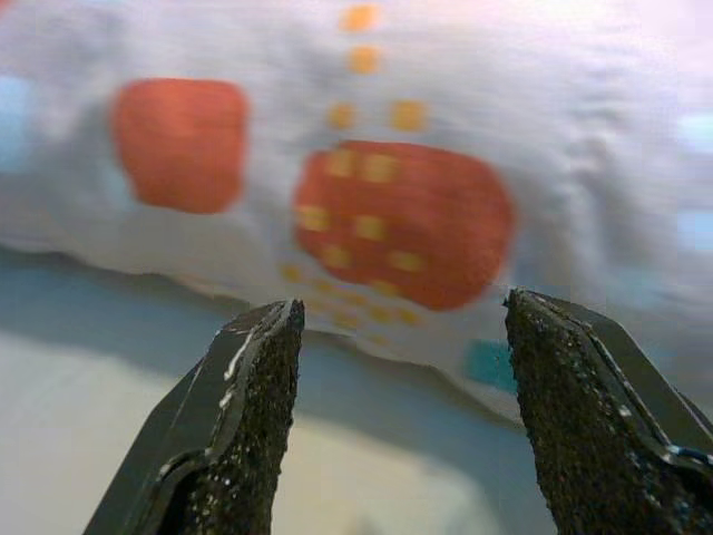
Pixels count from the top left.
Checking: how far is point (555, 475) from my camera right now? Roughly is fine. Answer in a sentence. Answer: Its depth is about 81 millimetres.
What distance separates point (397, 519) from point (555, 475)? Roughly is fine. Answer in a sentence. Answer: I'd say 131 millimetres.
the depth at point (558, 425)? Roughly is fine. Tell me briefly. Answer: Approximately 80 millimetres.
Which is further off, point (630, 411) or point (397, 519)? Answer in a sentence. Answer: Point (397, 519) is farther.
Along the viewing direction, how far away is point (467, 181)? Roughly is fine. Tell me briefly. Answer: Looks like 133 millimetres.
What's the camera depth reading for point (576, 383)? Roughly is fine. Answer in a sentence. Answer: I'd say 74 millimetres.
